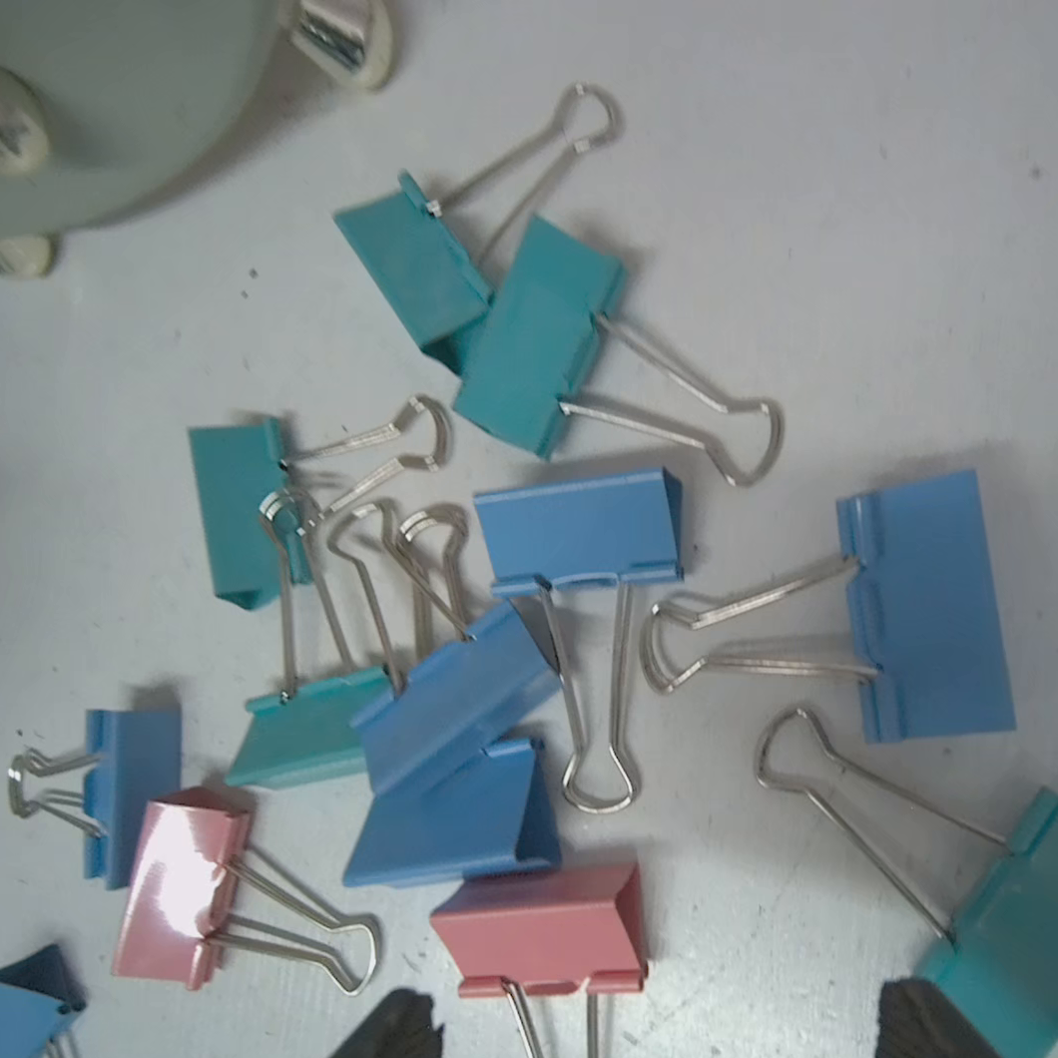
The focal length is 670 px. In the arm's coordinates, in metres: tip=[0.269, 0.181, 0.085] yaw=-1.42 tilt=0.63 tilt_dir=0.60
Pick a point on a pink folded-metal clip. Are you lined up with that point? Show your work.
Pink folded-metal clip: pixel (547, 930)
Spot straight below the gripper: (712, 888)
Offset right in the picture ~ -0.036 m
Offset up in the picture ~ -0.009 m
Picture right, in the arm's axes = (cos(yaw), sin(yaw)) = (cos(-1.42), sin(-1.42)) = (0.150, -0.989)
Picture up, in the arm's axes = (-sin(yaw), cos(yaw)) = (0.989, 0.150)
Move = offset right * picture right + offset up * picture up = -0.036 * (0.150, -0.989) + (-0.009) * (0.989, 0.150) = (-0.014, 0.034) m
Target = tip + move = (0.269, 0.181) + (-0.014, 0.034) = (0.255, 0.215) m
Length of the move = sqrt((-0.014)**2 + 0.034**2) = 0.037 m
Lined up (within 0.02 m)? 0.037 >= 0.02, so no
